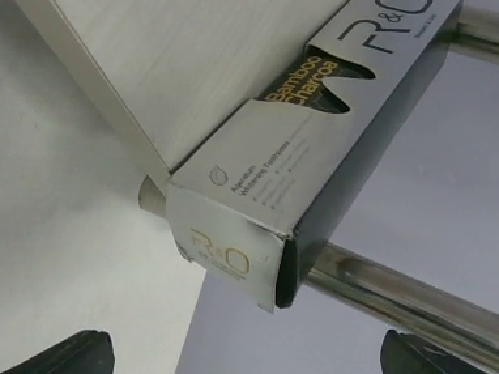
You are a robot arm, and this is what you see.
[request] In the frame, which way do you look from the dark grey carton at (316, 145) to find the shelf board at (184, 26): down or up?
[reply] up
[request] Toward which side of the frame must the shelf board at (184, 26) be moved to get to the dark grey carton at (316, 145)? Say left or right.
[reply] right
